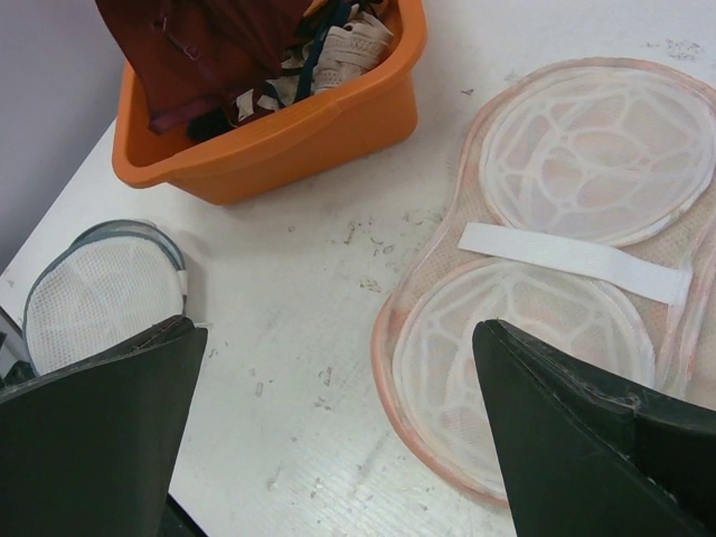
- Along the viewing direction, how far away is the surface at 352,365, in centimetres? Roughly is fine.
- approximately 37 centimetres
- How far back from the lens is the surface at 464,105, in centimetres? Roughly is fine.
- approximately 42 centimetres
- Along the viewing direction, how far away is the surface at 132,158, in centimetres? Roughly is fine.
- approximately 41 centimetres
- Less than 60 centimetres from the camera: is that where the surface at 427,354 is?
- yes
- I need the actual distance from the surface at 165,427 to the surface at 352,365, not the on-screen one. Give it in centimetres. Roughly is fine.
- approximately 26 centimetres
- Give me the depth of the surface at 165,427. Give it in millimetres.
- approximately 119 millimetres
